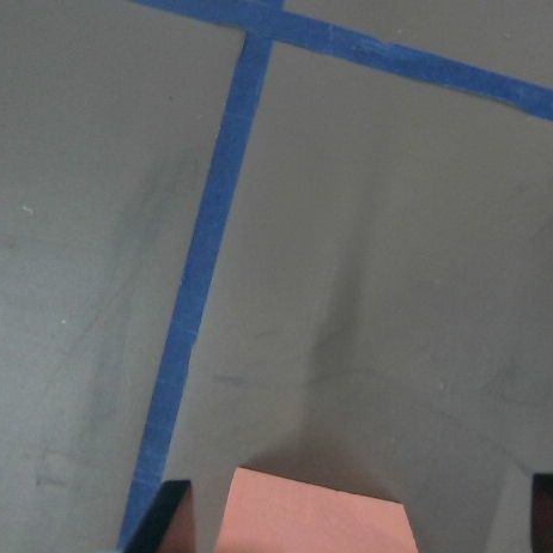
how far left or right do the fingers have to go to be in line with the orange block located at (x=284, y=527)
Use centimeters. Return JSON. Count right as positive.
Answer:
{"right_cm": -2.2}
